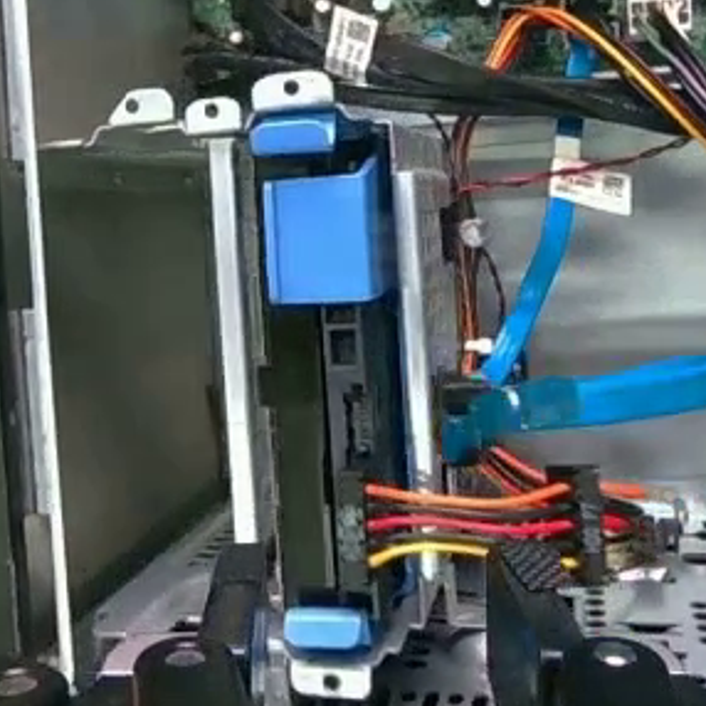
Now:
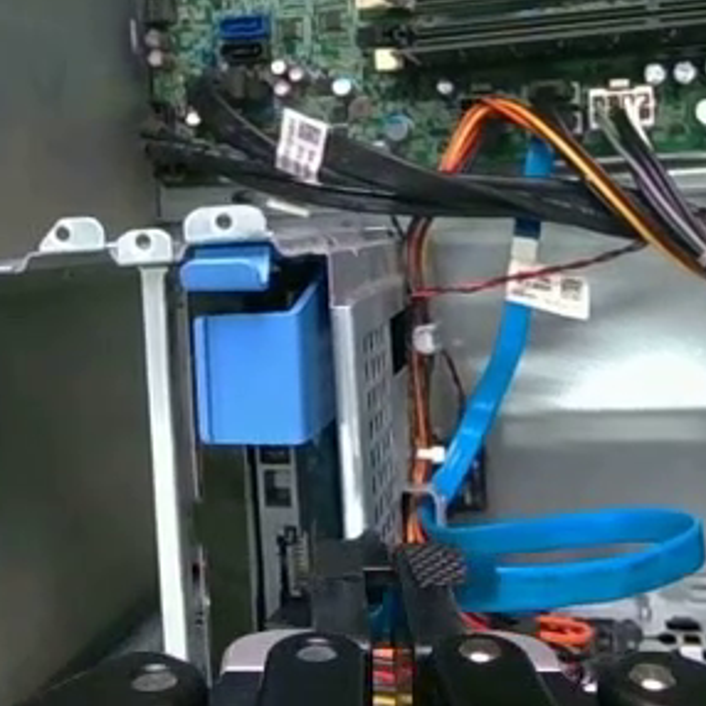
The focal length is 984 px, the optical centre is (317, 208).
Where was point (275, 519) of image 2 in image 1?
[341, 377]
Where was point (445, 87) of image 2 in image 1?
[485, 0]
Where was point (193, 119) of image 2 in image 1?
[236, 37]
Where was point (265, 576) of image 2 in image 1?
[331, 434]
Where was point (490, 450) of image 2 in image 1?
[530, 353]
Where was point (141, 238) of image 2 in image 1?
[210, 107]
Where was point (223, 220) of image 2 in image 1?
[290, 87]
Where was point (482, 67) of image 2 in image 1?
out of view
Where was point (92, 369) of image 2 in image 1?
[142, 275]
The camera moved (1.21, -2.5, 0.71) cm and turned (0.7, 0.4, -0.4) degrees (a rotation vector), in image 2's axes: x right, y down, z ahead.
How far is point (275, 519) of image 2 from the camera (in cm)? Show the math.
Same point in image 1: (341, 377)
Lens distortion: small
Without the rotation = (341, 377) rotated by (-0.7, -0.4, 0.4) degrees = (333, 390)
Shift in y = 390 - 519 = -129 px
Pixels from centre = 390 - 208 = 182 px
Depth = (focal length × move down - pixels from centre × move ahead) / shift = (984 × (-2.5) - 182 × 0.71) / (-129) = (-2460 - 129.22) / (-129) = -2589.22 / (-129) = 20.1 cm
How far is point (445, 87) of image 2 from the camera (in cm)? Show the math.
Same point in image 1: (485, 0)
Lens distortion: small
Without the rotation = (485, 0) rotated by (-0.7, -0.4, 0.4) degrees = (479, 14)
Shift in y = 14 - 87 = -73 px
Pixels from centre = 14 - 208 = -194 px
Depth = (focal length × move down - pixels from centre × move ahead) / shift = (984 × (-2.5) - (-194) × 0.71) / (-73) = (-2460 - (-137.74)) / (-73) = -2322.26 / (-73) = 31.8 cm
